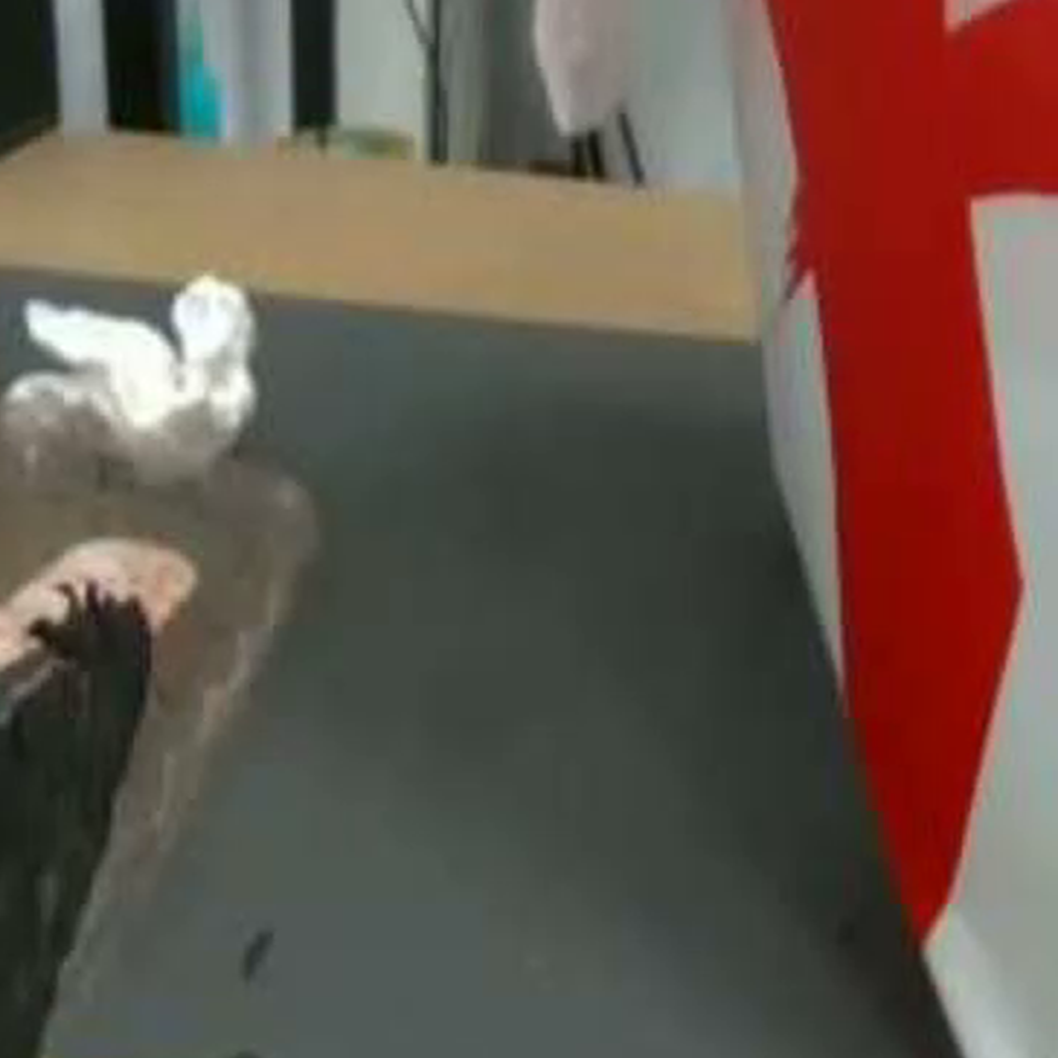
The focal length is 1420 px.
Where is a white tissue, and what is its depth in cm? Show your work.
Pixel: (152, 396)
Edge pixels: (27, 377), (251, 377)
Size in pixels = 251 - 27 = 224 px
Real size ≈ 7.2 cm
Depth = focal length * real size / size in pixels = 1420 * 7.2 / 224 = 45.6 cm
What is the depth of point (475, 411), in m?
0.534
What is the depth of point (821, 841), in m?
0.346
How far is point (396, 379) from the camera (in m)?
0.551
